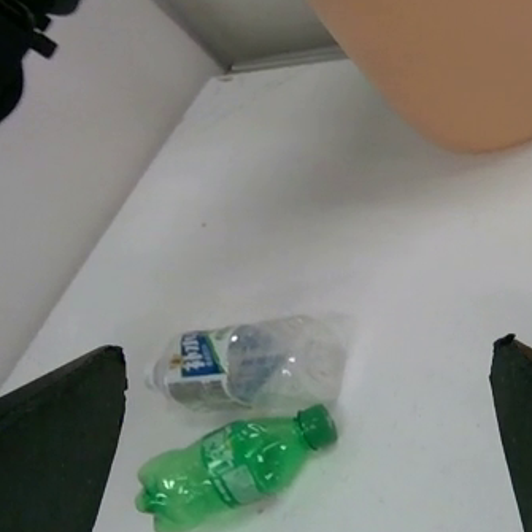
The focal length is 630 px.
The remaining forward travel before the fingers are even with the green bottle is 10.8cm.
With respect to the gripper tips, the lateral displacement of the green bottle is 5.7cm to the left.
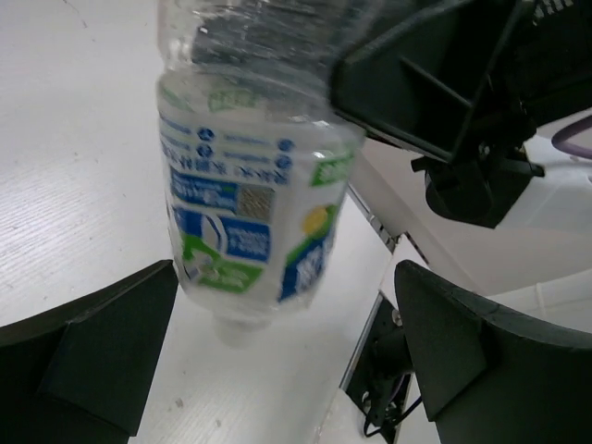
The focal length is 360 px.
With respect to the gripper tips, the lateral displacement of the bottle is 0.6cm to the left.
